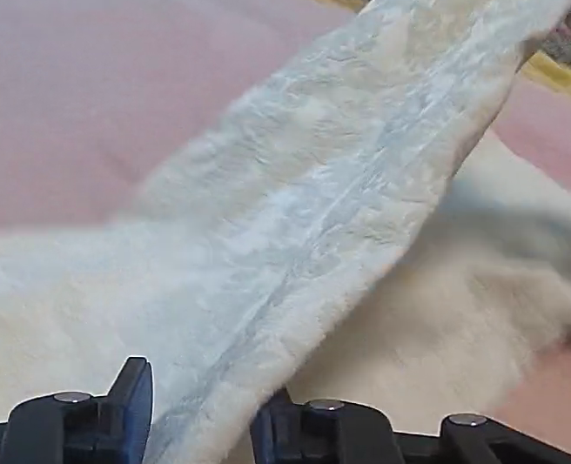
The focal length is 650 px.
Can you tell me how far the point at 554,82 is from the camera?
0.67m

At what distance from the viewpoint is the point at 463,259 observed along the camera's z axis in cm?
29.7

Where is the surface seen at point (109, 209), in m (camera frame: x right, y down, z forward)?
(-0.081, -0.010, 0.295)

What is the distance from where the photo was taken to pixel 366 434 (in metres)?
0.10

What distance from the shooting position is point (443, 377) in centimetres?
23.2

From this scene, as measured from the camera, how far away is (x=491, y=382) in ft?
0.77

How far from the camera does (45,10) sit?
1.903 feet

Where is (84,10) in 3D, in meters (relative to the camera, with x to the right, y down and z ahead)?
(-0.191, -0.216, 0.588)

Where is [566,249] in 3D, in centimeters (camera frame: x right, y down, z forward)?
(14.8, 0.9, 32.1)

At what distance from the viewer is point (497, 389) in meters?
0.23

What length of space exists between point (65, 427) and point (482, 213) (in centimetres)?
28.5

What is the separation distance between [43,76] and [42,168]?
0.456 feet

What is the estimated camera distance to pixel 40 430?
87 mm

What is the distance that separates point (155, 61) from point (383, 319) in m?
0.31

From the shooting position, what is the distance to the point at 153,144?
357mm
